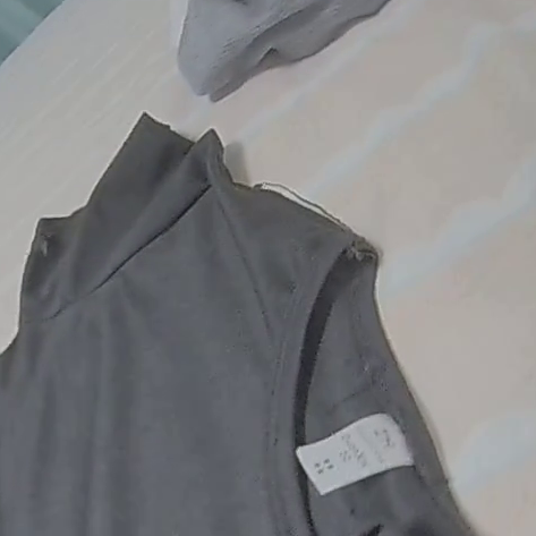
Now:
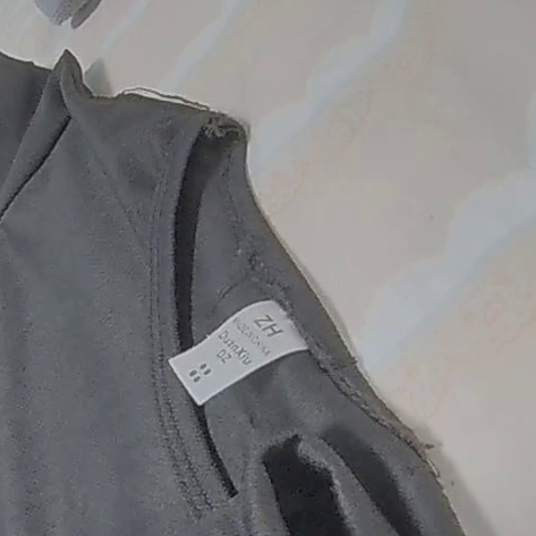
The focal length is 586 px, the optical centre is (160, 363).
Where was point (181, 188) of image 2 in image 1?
[318, 297]
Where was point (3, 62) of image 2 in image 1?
[147, 123]
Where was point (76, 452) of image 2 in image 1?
[176, 502]
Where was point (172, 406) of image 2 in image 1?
[280, 483]
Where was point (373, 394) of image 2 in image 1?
[459, 510]
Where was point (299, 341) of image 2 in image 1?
[408, 456]
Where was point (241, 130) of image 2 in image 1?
[375, 255]
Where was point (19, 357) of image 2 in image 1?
[126, 403]
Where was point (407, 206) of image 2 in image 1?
[512, 362]
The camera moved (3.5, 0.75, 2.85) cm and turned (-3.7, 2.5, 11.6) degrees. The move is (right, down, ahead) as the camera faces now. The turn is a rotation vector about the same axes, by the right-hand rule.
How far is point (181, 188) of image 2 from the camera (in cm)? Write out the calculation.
Same point in image 1: (318, 297)
Lens distortion: small
Without the rotation = (318, 297) rotated by (3.7, -2.5, -11.6) degrees = (272, 231)
Shift in x = 272 − 181 = 91 px
Pixels from centre = 272 − 160 = 112 px
Depth = (focal length × move right − pixels from centre × move ahead) ÷ shift = (586 × 3.5 − 112 × 2.85) ÷ 91 = (2051 − 319.2) ÷ 91 = 1731.8 ÷ 91 = 19.0 cm
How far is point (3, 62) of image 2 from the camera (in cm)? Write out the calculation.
Same point in image 1: (147, 123)
Lens distortion: too large to triangulate
Estimated depth ≈ 30.3 cm
